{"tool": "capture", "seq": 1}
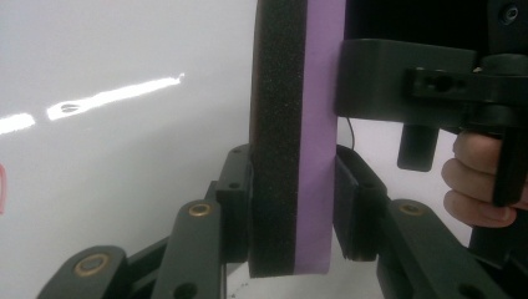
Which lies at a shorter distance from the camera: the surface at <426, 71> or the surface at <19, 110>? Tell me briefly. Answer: The surface at <426, 71>, I think.
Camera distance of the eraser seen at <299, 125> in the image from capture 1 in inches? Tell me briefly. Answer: Its depth is about 3.2 inches.
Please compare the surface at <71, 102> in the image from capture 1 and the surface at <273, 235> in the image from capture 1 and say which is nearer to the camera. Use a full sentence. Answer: The surface at <273, 235> in the image from capture 1 is closer to the camera.
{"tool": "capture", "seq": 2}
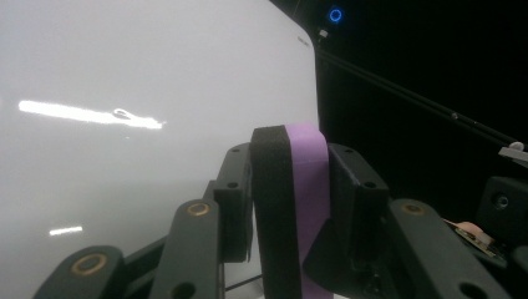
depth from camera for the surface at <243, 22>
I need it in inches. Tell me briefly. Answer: 10.7 inches, roughly.
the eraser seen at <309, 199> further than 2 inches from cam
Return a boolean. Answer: true
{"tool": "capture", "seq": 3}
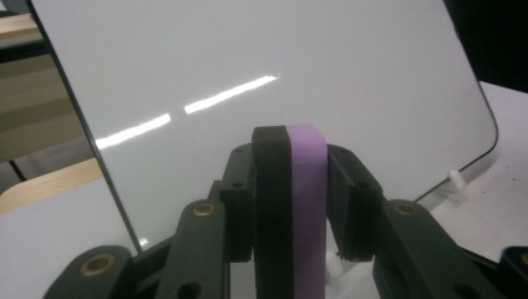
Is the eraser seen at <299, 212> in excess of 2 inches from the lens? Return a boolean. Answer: true
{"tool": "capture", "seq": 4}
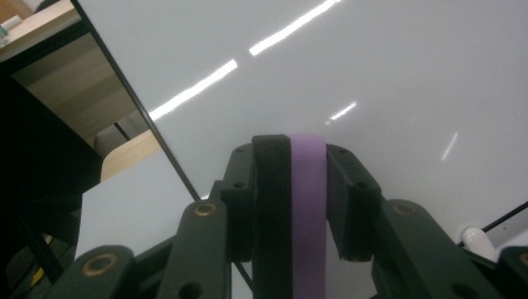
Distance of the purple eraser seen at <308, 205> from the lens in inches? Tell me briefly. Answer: I'd say 3.6 inches.
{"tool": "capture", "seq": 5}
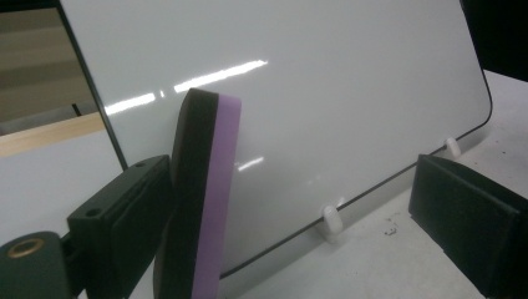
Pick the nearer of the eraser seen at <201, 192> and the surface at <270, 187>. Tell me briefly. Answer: The eraser seen at <201, 192>, it seems.
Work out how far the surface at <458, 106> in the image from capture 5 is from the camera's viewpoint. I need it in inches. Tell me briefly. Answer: Maybe 11.7 inches.
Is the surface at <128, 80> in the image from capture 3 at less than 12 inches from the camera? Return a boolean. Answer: true
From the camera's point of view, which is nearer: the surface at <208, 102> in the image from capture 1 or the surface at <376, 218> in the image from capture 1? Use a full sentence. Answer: The surface at <376, 218> in the image from capture 1 is the nearer one.
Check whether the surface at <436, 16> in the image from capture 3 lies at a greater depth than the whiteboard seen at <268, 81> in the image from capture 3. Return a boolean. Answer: true
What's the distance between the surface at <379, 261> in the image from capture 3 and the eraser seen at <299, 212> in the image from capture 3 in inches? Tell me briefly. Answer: approx 1.1 inches
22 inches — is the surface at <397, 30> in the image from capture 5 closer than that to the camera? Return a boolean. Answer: true
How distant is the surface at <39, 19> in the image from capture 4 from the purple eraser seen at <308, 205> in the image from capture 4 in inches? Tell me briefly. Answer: Around 62.0 inches.
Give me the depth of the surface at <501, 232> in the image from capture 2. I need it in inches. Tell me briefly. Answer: Close to 5.9 inches.
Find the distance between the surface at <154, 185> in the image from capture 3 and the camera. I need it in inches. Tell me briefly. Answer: 7.5 inches, roughly.
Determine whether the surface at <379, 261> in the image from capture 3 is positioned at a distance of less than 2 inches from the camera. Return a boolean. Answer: false
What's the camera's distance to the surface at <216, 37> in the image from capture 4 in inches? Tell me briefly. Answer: Close to 5.7 inches.
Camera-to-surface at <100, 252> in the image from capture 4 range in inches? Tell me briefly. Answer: Roughly 2.3 inches from the viewpoint.
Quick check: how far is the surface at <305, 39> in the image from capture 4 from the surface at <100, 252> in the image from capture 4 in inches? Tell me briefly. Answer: Approximately 5.2 inches.
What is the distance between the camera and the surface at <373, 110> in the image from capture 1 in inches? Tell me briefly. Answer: Approximately 3.3 inches.
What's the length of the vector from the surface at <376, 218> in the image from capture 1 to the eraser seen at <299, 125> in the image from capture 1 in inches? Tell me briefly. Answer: ~1.3 inches
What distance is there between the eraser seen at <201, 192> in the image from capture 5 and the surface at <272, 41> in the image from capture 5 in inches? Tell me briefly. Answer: Looks like 5.6 inches.
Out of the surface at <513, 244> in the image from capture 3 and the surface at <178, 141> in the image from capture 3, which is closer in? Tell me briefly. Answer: The surface at <178, 141> in the image from capture 3.
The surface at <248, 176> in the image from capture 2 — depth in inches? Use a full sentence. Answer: The camera is 3.6 inches from the surface at <248, 176> in the image from capture 2.
